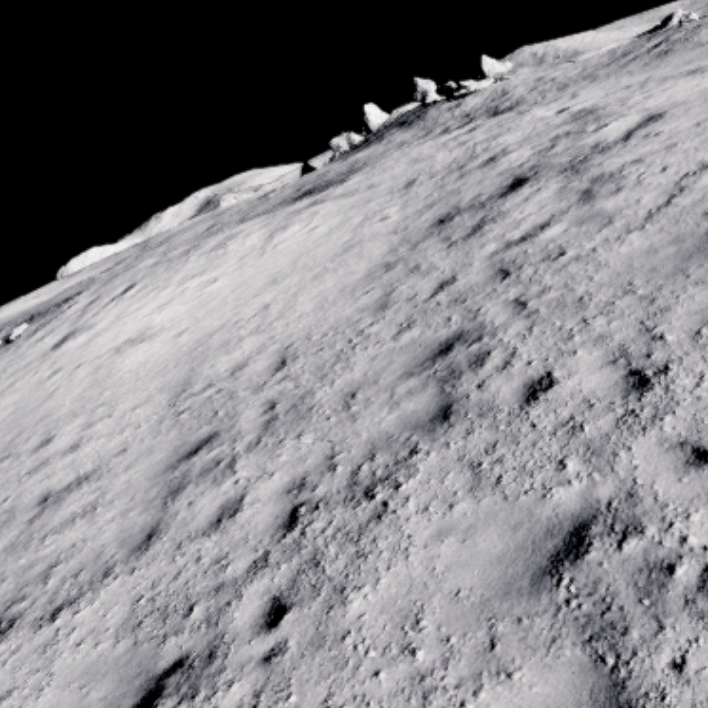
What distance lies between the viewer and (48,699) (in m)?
5.86

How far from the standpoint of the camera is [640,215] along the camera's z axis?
421 inches

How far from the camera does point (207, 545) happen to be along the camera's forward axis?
23.3 feet

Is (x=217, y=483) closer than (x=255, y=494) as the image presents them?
No

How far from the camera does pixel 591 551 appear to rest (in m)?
5.13

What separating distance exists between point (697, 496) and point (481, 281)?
6.03 metres

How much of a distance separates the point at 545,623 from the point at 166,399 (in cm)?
830

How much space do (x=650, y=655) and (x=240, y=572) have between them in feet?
13.1

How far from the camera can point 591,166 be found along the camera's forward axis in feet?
47.2

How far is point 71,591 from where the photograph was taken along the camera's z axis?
7.25 metres

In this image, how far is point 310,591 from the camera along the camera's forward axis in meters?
5.87

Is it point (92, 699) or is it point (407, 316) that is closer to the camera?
point (92, 699)

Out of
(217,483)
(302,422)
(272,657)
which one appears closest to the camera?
(272,657)

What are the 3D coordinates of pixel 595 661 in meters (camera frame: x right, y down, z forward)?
(1.66, 2.16, 4.32)

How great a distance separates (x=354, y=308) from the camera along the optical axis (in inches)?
461

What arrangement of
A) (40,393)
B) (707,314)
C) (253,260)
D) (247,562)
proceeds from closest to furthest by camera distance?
(247,562)
(707,314)
(40,393)
(253,260)

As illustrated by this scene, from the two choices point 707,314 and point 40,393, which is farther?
point 40,393

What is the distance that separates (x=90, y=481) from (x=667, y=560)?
826 cm

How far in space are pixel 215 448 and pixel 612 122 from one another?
48.6 ft

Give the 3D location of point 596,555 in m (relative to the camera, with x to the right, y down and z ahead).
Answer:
(1.96, 1.66, 5.08)

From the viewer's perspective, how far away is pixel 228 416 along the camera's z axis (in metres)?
9.76

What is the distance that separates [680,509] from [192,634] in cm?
465

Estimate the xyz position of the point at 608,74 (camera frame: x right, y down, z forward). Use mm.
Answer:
(11594, -12837, 29874)
